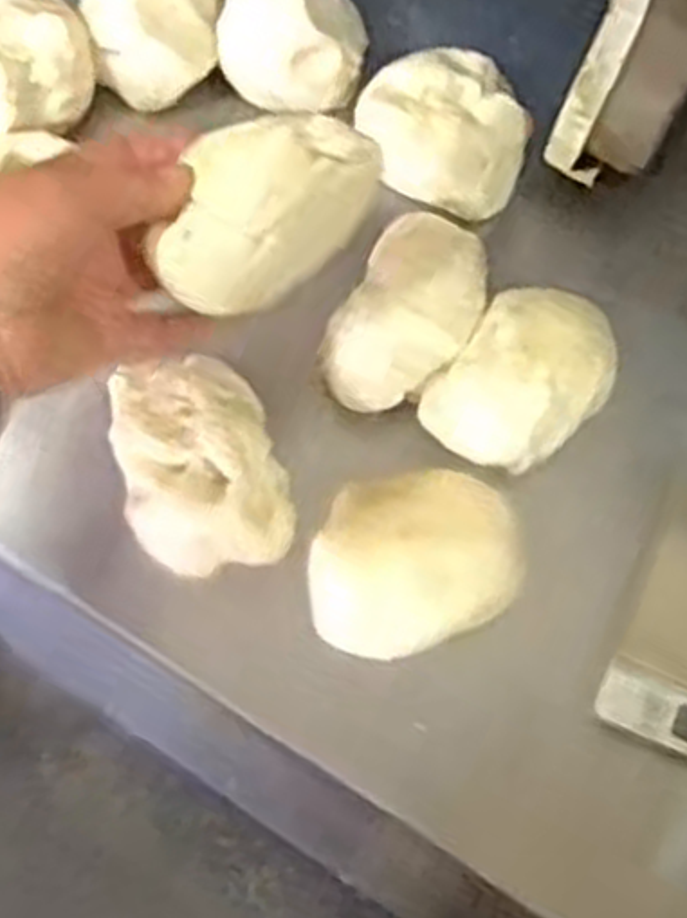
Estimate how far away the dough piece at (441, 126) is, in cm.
60.5
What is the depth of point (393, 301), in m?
0.557
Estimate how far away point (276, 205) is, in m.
0.467
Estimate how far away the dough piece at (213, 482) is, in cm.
54.4
